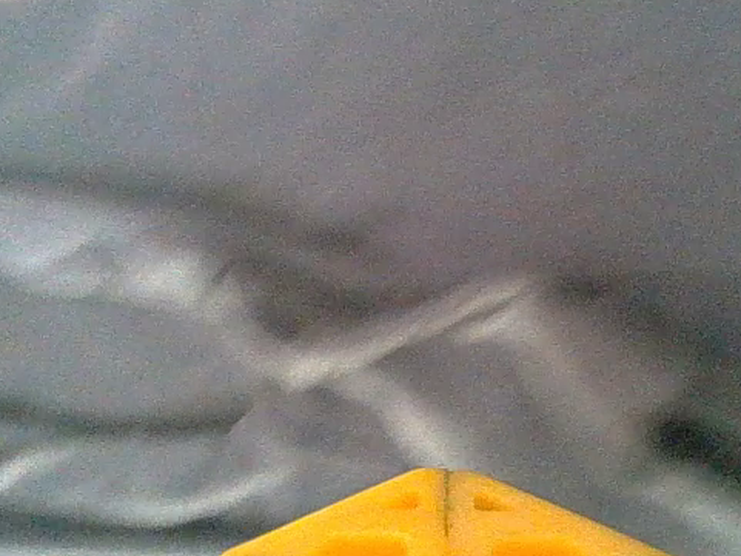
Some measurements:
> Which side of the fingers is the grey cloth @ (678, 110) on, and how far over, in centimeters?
4.6 cm right, more or less.
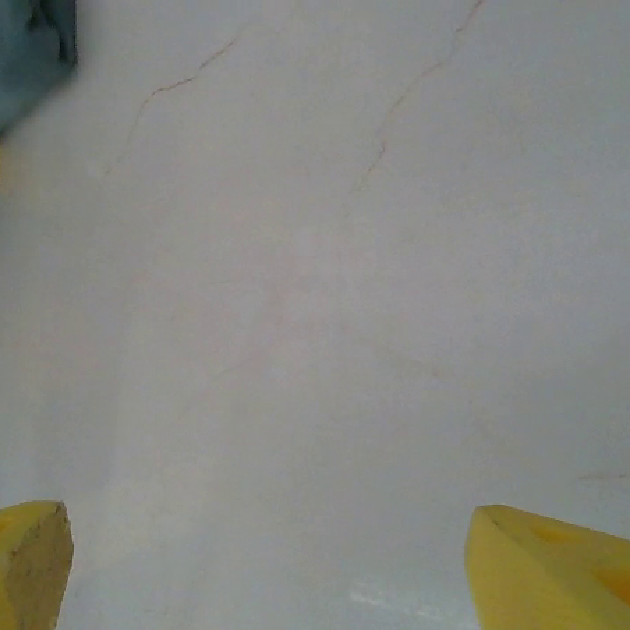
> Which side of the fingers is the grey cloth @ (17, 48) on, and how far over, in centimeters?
15.6 cm left, more or less.
